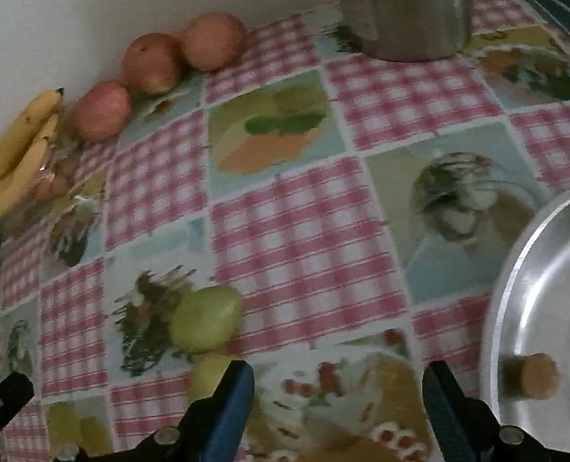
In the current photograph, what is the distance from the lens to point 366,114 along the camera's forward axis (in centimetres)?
26.9

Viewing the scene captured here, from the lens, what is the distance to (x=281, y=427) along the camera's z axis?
0.638 ft

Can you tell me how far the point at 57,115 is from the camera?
38.8cm

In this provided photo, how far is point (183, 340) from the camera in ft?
0.683

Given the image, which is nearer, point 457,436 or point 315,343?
point 457,436

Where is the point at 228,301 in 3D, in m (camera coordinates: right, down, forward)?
(-0.036, 0.043, 0.213)

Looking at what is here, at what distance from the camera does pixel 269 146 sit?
0.288 m

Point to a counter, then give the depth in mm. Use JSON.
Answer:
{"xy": [315, 251], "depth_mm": 235}

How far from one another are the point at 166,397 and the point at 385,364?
16.2 cm

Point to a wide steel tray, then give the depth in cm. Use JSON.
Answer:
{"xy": [527, 251], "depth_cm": 15.6}

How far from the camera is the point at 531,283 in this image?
167mm

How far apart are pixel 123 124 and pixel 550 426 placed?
0.498 m

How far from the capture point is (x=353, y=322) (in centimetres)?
20.7

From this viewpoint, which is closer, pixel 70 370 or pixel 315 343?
pixel 315 343

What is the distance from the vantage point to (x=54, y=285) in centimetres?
33.2

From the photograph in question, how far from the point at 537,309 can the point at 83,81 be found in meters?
0.551

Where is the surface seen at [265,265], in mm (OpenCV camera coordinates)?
(-14, 24, 244)

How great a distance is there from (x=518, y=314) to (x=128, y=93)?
454 mm

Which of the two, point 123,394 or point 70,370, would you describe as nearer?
point 123,394
